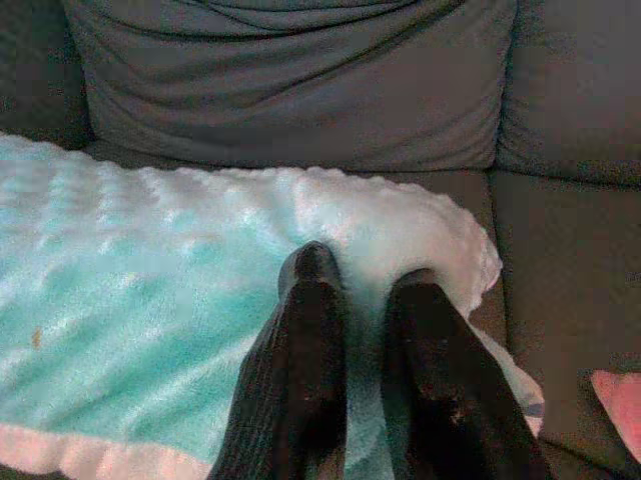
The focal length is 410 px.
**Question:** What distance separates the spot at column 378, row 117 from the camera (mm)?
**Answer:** That's 423mm.

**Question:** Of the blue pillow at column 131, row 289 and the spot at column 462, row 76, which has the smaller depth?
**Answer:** The blue pillow at column 131, row 289 is the nearer one.

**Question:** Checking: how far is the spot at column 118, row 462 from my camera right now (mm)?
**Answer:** About 106mm from the camera.

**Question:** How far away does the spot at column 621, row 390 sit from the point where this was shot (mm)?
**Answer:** Roughly 255mm.

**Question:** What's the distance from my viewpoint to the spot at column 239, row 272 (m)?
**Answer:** Approximately 0.110m.

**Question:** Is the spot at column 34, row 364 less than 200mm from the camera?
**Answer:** Yes

